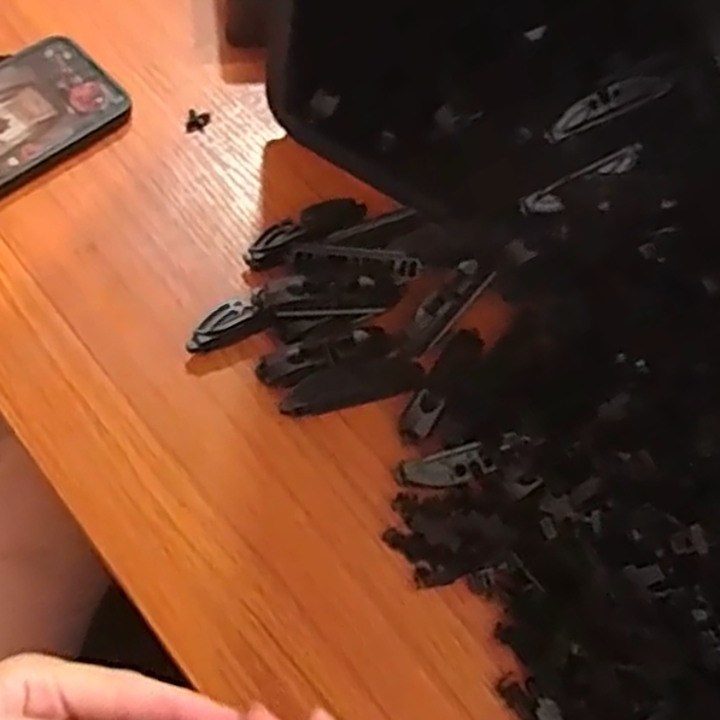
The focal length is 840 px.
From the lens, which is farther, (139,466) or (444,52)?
(444,52)

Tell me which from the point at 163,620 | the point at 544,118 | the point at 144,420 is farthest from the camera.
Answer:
the point at 544,118

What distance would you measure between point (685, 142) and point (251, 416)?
31.6cm

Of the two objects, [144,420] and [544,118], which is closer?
[144,420]

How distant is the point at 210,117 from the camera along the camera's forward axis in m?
0.549

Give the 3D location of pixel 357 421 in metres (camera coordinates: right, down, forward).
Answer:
(-0.001, 0.033, 0.466)

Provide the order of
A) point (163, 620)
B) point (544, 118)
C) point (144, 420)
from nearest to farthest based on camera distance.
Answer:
point (163, 620), point (144, 420), point (544, 118)

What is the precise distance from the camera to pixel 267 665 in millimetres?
410

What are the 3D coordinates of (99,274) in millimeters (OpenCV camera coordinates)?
(-155, -51, 495)

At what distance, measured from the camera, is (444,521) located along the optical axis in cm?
44.3

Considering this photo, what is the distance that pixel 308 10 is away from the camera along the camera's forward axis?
0.448 metres

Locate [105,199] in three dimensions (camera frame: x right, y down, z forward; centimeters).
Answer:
(-15.8, -10.0, 51.3)

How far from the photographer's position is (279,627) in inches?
16.46

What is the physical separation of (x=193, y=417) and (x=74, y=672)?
6.73 inches

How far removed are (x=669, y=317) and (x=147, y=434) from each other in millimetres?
299

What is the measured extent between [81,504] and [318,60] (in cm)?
27.8

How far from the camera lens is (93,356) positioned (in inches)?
18.59

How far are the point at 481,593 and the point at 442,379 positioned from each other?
0.118m

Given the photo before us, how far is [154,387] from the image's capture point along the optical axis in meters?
0.466

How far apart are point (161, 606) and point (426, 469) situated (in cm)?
15.0

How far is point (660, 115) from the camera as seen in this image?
515 mm

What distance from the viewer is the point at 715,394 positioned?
1.499ft

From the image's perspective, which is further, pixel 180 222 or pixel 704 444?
pixel 180 222
